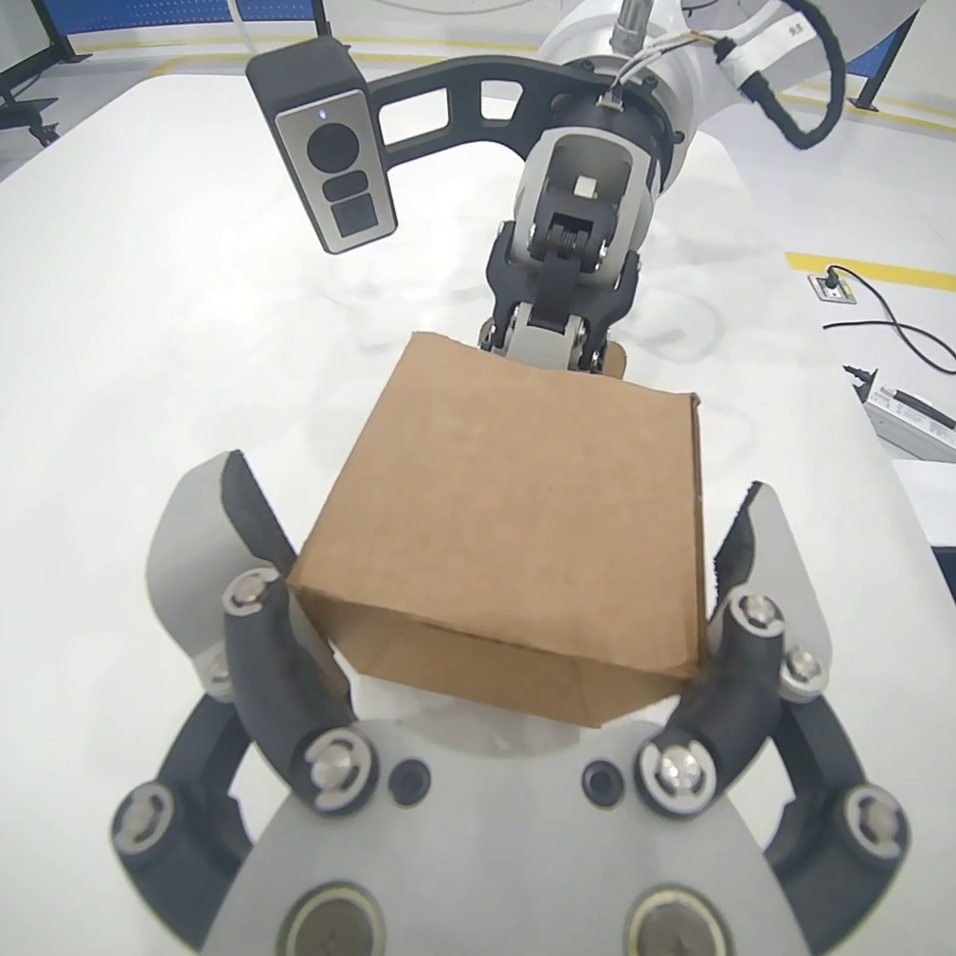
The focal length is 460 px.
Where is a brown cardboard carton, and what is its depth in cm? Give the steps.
Location: (504, 544)
Opposite edges: (332, 488), (702, 576)
Size in pixels = sqrt((702 - 332)^2 + (576 - 488)^2) = 380 px
Real size: about 7.9 cm
Distance = focal length * real size / size in pixels = 460 * 7.9 / 380 = 9.6 cm
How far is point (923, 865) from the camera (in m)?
0.130
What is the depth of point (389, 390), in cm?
11.3
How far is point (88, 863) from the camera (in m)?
0.113
